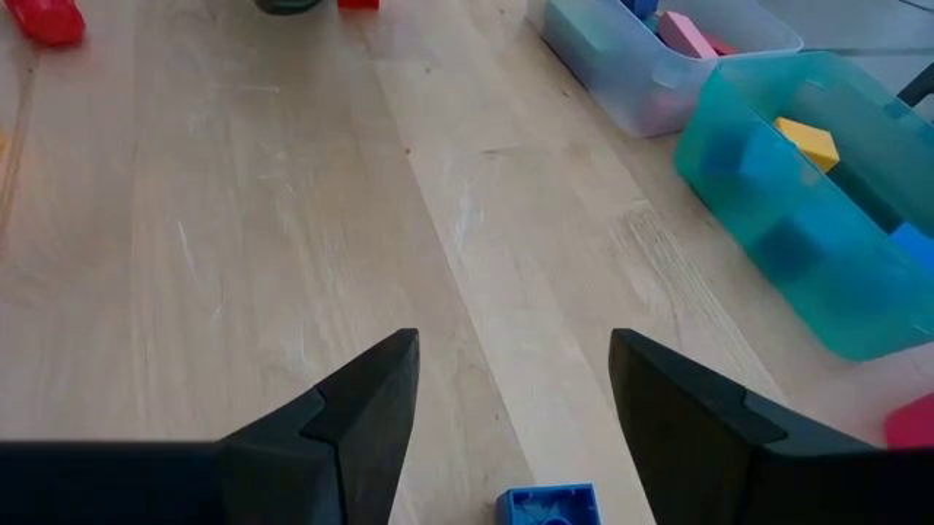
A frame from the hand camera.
<question>With the camera looking straight north, which compass direction, west or east, leads from the small blue block at (543, 503) toward the yellow block at (812, 139)?
[A] west
[B] east</question>
<answer>[B]</answer>
<question>In pixel coordinates, is x of the small blue block at (543, 503) minus x of the yellow block at (812, 139) positive or negative?
[A] negative
[B] positive</question>
<answer>[A]</answer>
<question>If you slide a card upward over the picture from the bottom, which of the small blue block at (543, 503) or the yellow block at (812, 139) disappears later?
[A] the yellow block
[B] the small blue block</question>
<answer>[A]</answer>
<question>After a quarter turn clockwise of the image, which of the small blue block at (543, 503) or the yellow block at (812, 139) lies closer to the left edge?
[A] the small blue block
[B] the yellow block</question>
<answer>[A]</answer>
